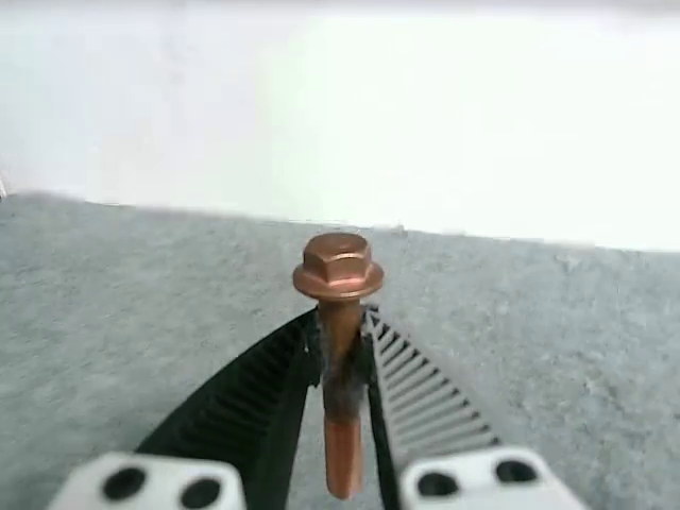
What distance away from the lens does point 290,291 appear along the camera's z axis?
1.341ft

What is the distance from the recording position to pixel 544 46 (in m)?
0.390

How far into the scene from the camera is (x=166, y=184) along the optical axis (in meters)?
0.501

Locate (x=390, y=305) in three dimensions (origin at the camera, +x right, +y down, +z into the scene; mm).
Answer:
(41, 41, 393)

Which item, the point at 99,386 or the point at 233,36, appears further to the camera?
the point at 233,36

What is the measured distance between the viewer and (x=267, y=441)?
8.8 centimetres

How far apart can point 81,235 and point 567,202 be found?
483mm

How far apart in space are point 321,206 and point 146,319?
0.201 m

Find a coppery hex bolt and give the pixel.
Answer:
(338, 266)

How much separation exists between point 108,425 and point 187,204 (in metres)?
0.270

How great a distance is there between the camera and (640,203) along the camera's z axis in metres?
0.446

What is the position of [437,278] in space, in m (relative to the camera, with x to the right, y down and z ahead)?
(0.086, 0.021, 0.426)

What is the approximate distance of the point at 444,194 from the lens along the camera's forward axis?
1.530ft

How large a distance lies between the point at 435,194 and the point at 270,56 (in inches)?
7.79

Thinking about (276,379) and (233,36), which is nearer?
(276,379)

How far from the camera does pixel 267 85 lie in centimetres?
43.5

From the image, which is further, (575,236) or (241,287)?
(575,236)

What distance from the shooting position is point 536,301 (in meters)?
0.399
